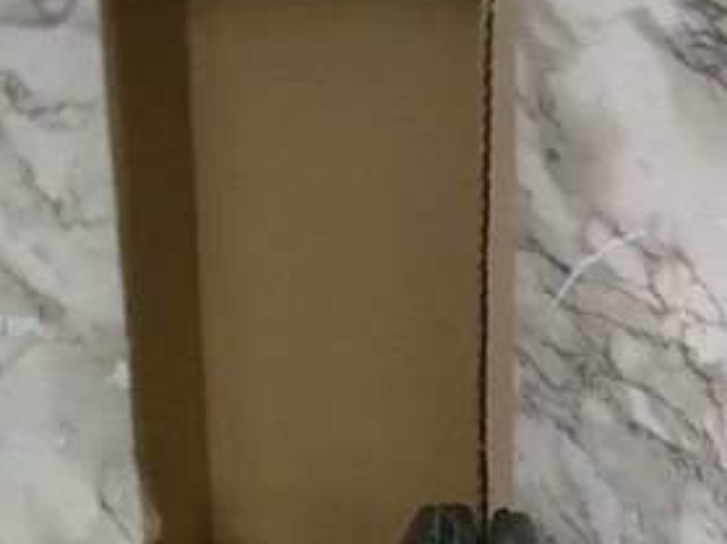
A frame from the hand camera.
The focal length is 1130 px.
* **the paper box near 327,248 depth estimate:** 0.324 m.
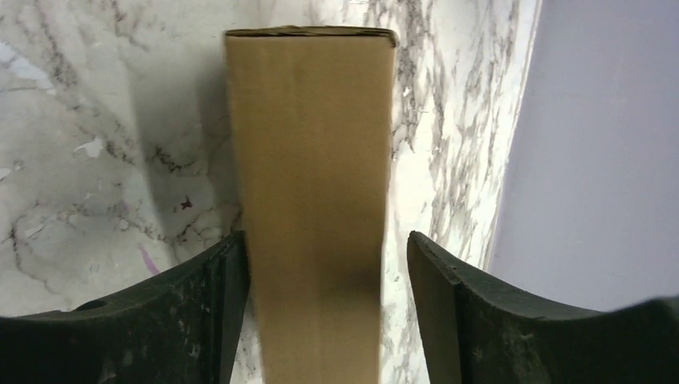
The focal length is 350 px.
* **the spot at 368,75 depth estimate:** 0.110 m.
